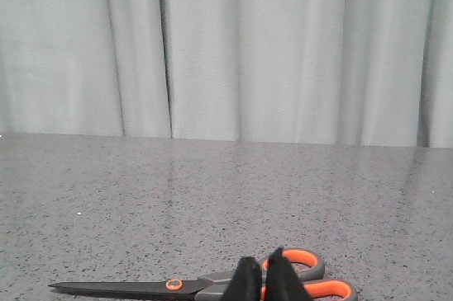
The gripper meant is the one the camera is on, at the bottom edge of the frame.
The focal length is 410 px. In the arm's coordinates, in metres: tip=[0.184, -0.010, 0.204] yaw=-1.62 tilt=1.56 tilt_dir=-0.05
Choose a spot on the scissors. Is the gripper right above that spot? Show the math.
Scissors: at (214, 286)
Where the gripper would land: below the image
Gap right in the image ~ -0.026 m
Gap up in the image ~ 0.126 m
Image right, in the arm's axes = (cos(yaw), sin(yaw)) = (cos(-1.62), sin(-1.62)) = (-0.049, -0.999)
Image up, in the arm's axes = (-sin(yaw), cos(yaw)) = (0.999, -0.049)
Move = gap right * image right + gap up * image up = -0.026 * (-0.049, -0.999) + 0.126 * (0.999, -0.049) = (0.127, 0.020) m
New position = tip + move = (0.184, -0.010) + (0.127, 0.020) = (0.311, 0.010) m
Length of the move = sqrt(0.127**2 + 0.020**2) = 0.129 m
Lined up (within 0.02 m)? 0.129 >= 0.02, so no
